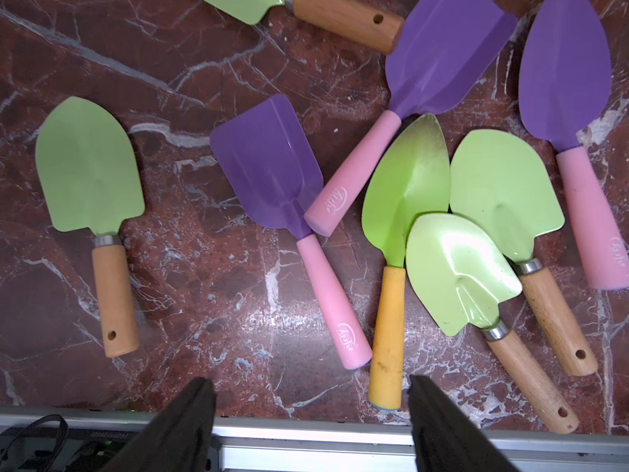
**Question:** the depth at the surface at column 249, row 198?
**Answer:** 21.4 centimetres

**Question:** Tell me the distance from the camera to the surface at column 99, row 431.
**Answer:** 24.4 centimetres

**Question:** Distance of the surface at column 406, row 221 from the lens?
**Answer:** 23.0 centimetres

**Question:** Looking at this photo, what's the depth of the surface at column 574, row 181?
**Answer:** 21.6 centimetres

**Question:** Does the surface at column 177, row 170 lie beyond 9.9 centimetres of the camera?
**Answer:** yes

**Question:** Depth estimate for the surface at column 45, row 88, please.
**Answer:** 21.8 centimetres

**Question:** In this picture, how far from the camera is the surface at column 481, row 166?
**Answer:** 22.5 centimetres

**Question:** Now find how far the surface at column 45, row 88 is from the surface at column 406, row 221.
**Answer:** 31.1 centimetres

